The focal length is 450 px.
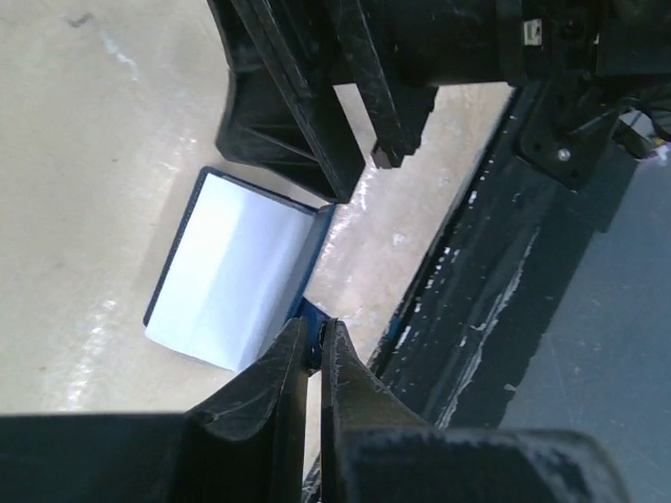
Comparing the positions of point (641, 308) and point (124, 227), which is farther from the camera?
point (641, 308)

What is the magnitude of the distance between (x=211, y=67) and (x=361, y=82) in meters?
0.17

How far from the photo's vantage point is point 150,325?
0.866 feet

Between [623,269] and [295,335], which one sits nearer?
[295,335]

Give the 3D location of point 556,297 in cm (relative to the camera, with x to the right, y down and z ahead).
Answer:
(17.6, 3.6, 35.5)

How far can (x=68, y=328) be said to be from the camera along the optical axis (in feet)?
0.86

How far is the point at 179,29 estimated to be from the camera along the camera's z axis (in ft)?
0.86

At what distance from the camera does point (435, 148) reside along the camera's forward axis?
0.32 metres

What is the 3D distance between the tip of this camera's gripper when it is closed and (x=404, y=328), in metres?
0.19

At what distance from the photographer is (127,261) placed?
26.9 cm

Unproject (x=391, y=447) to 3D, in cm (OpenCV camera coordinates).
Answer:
(0.4, 1.4, 3.2)

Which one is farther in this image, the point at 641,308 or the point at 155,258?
the point at 641,308

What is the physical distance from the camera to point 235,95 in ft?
0.56

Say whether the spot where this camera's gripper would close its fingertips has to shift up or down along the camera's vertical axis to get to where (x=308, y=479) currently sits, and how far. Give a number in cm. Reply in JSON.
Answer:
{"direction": "down", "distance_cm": 12.9}

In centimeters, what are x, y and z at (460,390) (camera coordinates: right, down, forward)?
(9.5, 10.5, 33.9)

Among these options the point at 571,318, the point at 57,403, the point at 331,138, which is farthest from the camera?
the point at 571,318

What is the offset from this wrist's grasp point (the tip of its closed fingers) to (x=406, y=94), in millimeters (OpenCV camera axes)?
(30, -78, 3)

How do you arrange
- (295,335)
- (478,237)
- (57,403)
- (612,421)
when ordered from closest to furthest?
1. (295,335)
2. (57,403)
3. (478,237)
4. (612,421)

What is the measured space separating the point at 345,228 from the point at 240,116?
136 mm

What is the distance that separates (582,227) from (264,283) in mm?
258

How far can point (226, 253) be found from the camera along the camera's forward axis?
26.7 cm

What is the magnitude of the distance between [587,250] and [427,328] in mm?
152

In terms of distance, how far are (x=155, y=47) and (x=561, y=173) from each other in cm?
29.4

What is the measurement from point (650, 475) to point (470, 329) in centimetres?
26.0

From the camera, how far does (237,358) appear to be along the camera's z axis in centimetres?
27.5

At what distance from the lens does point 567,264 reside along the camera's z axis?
0.35 metres

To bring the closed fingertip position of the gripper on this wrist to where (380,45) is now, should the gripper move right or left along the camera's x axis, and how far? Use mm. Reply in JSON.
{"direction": "right", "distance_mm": 19}
